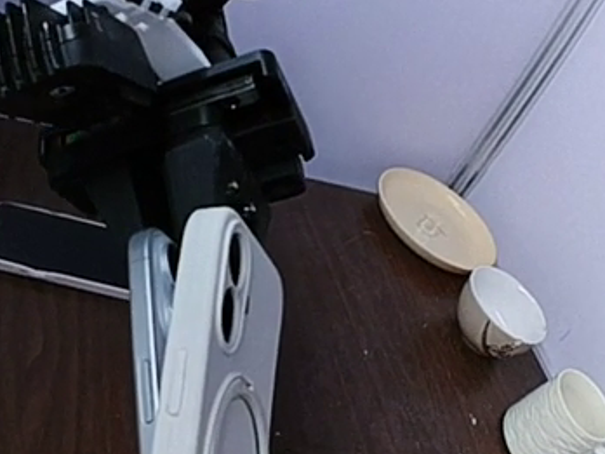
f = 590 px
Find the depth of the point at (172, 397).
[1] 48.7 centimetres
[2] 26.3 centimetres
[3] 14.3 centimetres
3
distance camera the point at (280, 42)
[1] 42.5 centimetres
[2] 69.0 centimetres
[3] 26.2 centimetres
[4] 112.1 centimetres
2
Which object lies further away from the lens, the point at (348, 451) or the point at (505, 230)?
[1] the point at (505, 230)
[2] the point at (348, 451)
1
